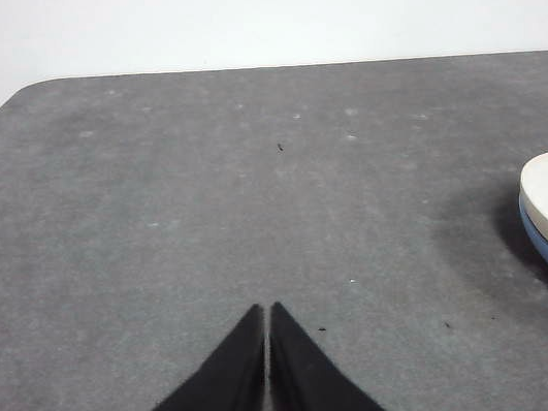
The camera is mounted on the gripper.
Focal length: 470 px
The camera is separated from the point at (x=429, y=196) by 39.0cm.
The camera is separated from the point at (x=366, y=259) by 32.4cm.
The camera is separated from the point at (x=229, y=156) by 46.1cm.
The camera is separated from the point at (x=275, y=36) by 67.8cm.
The camera is separated from the point at (x=69, y=20) by 64.0cm.
The camera is separated from the point at (x=496, y=270) by 31.3cm.
The point at (x=51, y=152) is at a depth of 47.8cm.
